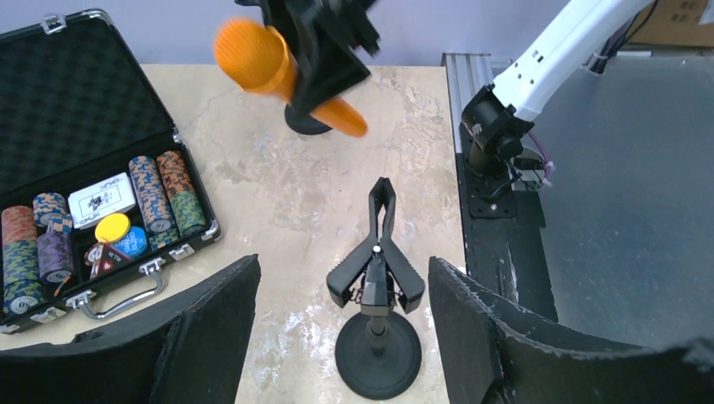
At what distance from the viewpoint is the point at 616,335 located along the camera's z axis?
0.46 metres

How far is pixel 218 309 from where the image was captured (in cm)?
10.3

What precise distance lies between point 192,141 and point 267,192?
19.3 cm

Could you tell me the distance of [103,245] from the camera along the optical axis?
0.53m

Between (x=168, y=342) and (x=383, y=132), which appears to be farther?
(x=383, y=132)

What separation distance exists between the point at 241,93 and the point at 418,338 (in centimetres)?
57.1

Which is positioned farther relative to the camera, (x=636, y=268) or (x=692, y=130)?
(x=692, y=130)

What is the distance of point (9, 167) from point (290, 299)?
1.541 feet

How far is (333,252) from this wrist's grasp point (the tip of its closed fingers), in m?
0.40

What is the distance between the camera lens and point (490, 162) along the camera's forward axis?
554 mm

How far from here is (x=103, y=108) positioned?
0.55m

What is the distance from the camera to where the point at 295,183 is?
60.9 centimetres

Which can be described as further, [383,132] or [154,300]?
[383,132]

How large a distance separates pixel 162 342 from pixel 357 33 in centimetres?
24.7

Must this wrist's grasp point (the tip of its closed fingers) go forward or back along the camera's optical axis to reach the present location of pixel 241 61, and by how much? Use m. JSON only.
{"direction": "forward", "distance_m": 0.097}

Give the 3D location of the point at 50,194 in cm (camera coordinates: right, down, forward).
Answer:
(-48.8, -1.7, 55.8)

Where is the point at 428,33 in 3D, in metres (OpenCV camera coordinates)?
(0.133, -0.348, 0.729)

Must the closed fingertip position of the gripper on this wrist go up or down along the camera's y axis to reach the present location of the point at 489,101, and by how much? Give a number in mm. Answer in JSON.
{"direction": "up", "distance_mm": 162}

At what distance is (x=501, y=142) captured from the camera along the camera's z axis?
1.627 ft

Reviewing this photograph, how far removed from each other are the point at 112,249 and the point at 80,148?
18.0cm

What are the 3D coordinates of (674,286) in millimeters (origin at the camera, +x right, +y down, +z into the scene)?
(428, 112, 490)

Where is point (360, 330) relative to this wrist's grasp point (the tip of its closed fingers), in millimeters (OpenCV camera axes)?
(5, 140, 325)

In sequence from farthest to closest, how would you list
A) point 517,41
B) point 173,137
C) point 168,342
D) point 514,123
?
point 517,41, point 173,137, point 514,123, point 168,342

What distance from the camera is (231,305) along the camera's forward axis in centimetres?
11.3

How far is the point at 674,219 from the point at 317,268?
1.787 feet

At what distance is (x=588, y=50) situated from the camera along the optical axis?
39.9 cm

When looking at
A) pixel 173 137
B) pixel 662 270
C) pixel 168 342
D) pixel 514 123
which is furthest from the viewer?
pixel 173 137
